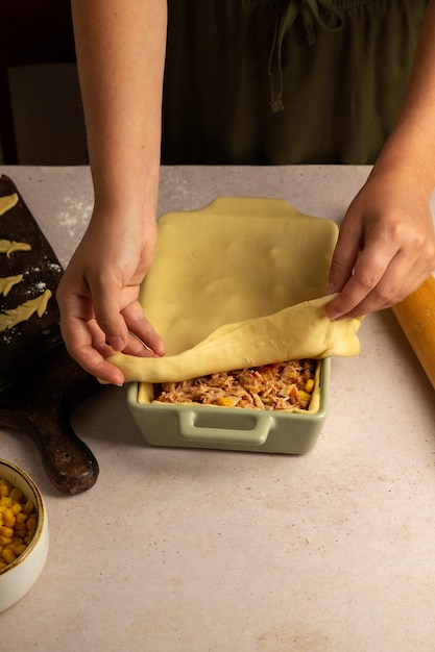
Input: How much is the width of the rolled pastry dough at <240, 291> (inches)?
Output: 6.0in.
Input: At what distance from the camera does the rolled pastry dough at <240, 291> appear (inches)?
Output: 40.1in.
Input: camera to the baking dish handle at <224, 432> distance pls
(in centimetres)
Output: 91.0cm.
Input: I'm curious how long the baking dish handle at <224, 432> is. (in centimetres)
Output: 7.3cm.
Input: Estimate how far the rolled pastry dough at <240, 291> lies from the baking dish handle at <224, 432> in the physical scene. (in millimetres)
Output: 163mm.
